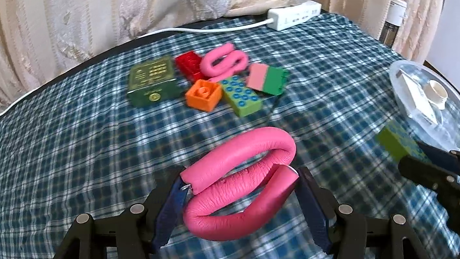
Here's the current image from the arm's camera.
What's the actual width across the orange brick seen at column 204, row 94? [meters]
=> Maybe 0.040 meters.
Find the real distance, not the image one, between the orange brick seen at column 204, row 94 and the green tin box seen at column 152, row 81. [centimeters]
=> About 7.2 centimeters, straight-line.
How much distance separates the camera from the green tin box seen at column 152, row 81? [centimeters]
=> 23.3 centimeters or so.
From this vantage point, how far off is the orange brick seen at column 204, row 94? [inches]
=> It's about 9.1 inches away.
